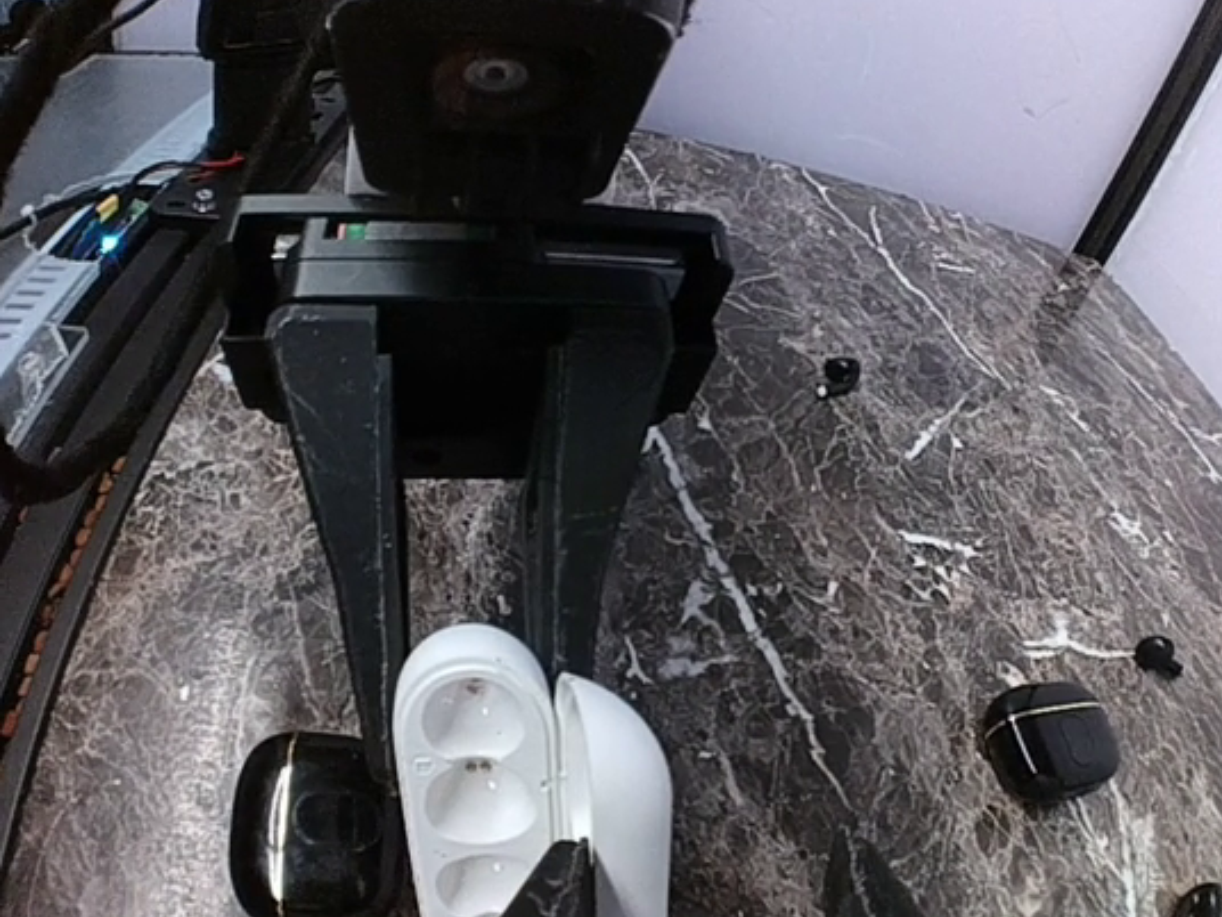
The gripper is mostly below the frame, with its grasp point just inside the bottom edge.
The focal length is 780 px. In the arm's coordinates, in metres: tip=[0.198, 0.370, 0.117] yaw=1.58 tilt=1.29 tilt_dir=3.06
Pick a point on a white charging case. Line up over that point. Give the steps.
White charging case: at (514, 767)
Going straight down, the gripper lands at: (686, 898)
Offset right in the image ~ -0.026 m
Offset up in the image ~ 0.016 m
Image right, in the arm's axes = (cos(yaw), sin(yaw)) = (cos(1.58), sin(1.58)) = (-0.009, 1.000)
Image up, in the arm's axes = (-sin(yaw), cos(yaw)) = (-1.000, -0.009)
Move = offset right * image right + offset up * image up = -0.026 * (-0.009, 1.000) + 0.016 * (-1.000, -0.009) = (-0.016, -0.026) m
New position = tip + move = (0.198, 0.370) + (-0.016, -0.026) = (0.182, 0.344) m
Length of the move = sqrt((-0.016)**2 + (-0.026)**2) = 0.031 m
Lined up to begin with (within 0.02 m)? 0.031 >= 0.02, so no
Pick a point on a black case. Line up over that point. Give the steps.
Black case: at (1052, 749)
Going straight down, the gripper lands at: (686, 898)
Offset right in the image ~ 0.149 m
Offset up in the image ~ 0.079 m
Image right, in the arm's axes = (cos(yaw), sin(yaw)) = (cos(1.58), sin(1.58)) = (-0.009, 1.000)
Image up, in the arm's axes = (-sin(yaw), cos(yaw)) = (-1.000, -0.009)
Move = offset right * image right + offset up * image up = 0.149 * (-0.009, 1.000) + 0.079 * (-1.000, -0.009) = (-0.080, 0.148) m
New position = tip + move = (0.198, 0.370) + (-0.080, 0.148) = (0.118, 0.518) m
Length of the move = sqrt((-0.080)**2 + 0.148**2) = 0.168 m
Lined up to begin with (within 0.02 m)? 0.168 >= 0.02, so no
